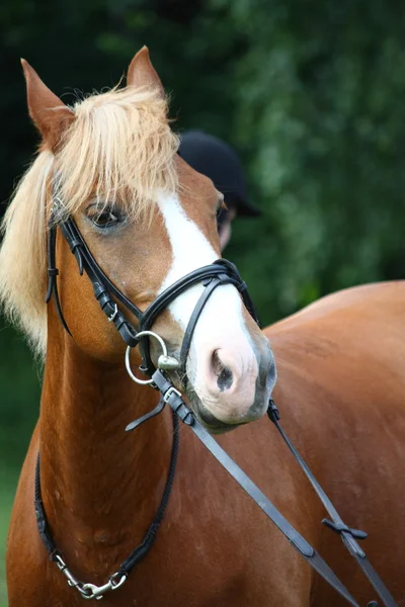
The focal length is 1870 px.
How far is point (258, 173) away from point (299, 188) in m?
1.68

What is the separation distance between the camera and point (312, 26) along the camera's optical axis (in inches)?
625

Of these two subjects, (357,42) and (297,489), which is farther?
(357,42)

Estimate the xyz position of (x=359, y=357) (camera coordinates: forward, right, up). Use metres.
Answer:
(7.02, 0.59, -0.20)

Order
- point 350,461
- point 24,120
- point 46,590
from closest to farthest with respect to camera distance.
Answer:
point 46,590 → point 350,461 → point 24,120

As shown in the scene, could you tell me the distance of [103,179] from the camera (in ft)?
15.2

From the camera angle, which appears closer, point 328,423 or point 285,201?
point 328,423

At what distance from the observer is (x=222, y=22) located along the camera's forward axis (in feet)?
72.8

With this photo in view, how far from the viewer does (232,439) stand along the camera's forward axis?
536 centimetres

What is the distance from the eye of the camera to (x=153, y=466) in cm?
507

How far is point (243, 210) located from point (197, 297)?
19.3 feet

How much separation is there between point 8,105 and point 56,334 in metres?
17.7

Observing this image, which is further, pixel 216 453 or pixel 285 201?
pixel 285 201

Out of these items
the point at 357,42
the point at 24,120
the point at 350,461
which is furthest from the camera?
the point at 24,120

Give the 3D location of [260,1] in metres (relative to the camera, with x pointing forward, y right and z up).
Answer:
(15.49, 0.48, 2.50)

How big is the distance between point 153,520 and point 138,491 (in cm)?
9

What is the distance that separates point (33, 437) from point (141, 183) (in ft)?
4.88

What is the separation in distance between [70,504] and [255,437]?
2.31 feet

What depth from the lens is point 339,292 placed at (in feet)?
28.1

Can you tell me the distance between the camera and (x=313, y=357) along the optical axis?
682cm

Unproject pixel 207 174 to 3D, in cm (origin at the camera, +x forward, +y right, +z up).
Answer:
(927, 2, 64)

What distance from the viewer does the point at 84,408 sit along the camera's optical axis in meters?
4.93

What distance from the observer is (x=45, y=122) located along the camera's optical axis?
4.92 metres
